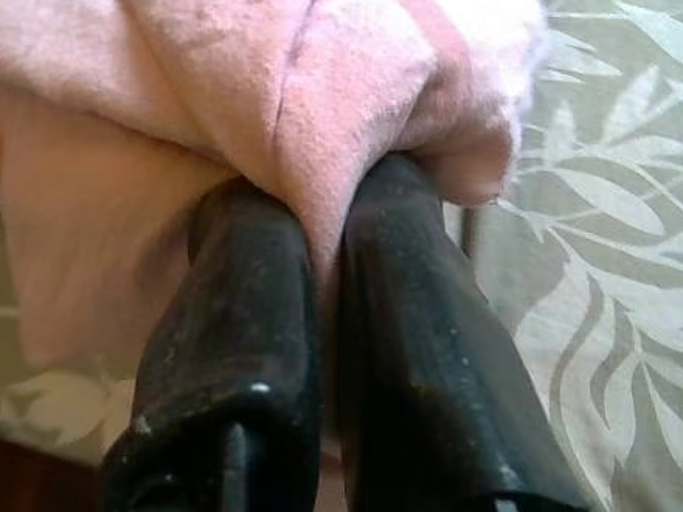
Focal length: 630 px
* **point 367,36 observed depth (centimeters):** 7.3
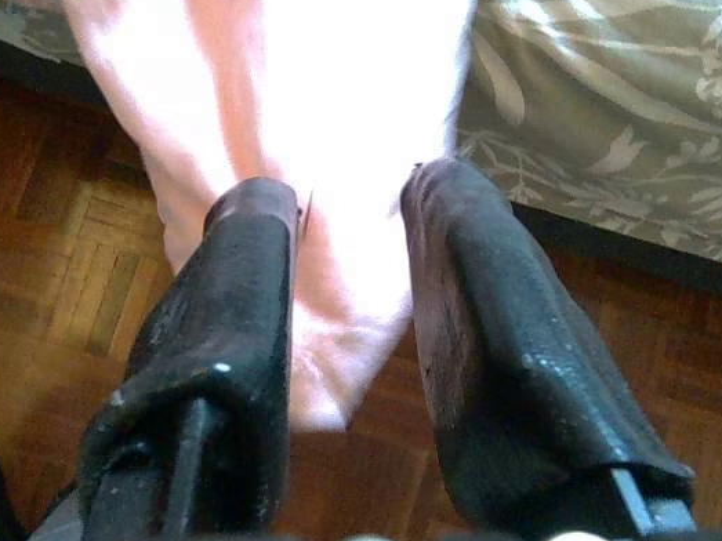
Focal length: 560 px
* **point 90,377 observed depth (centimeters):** 64.3
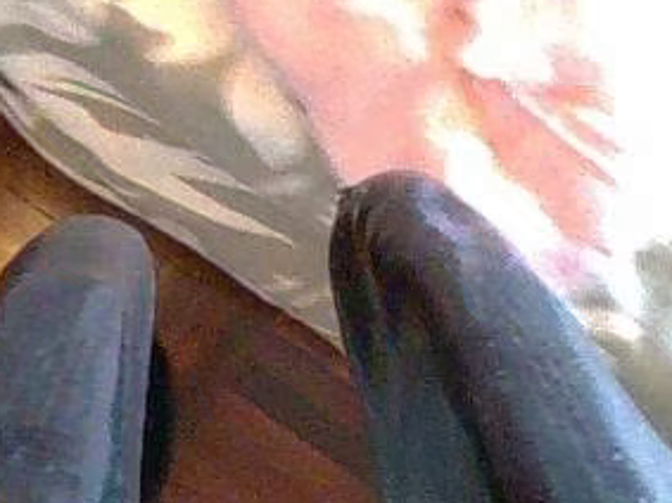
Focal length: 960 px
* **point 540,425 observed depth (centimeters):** 6.3
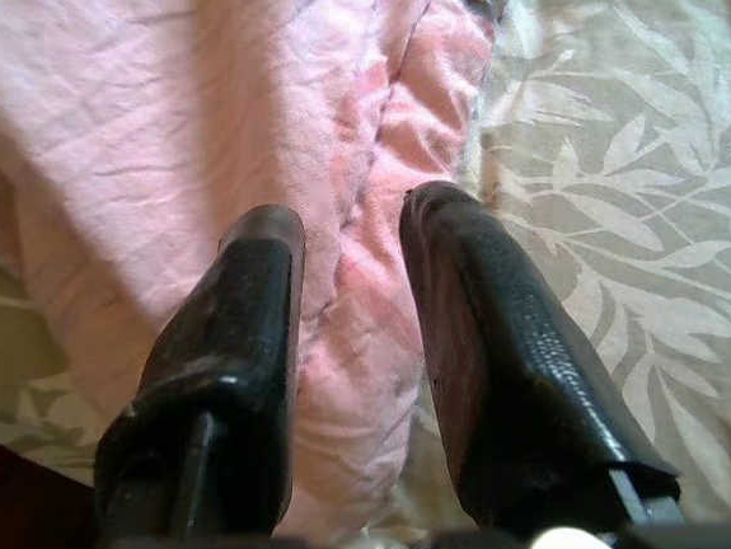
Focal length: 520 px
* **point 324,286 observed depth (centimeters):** 17.0
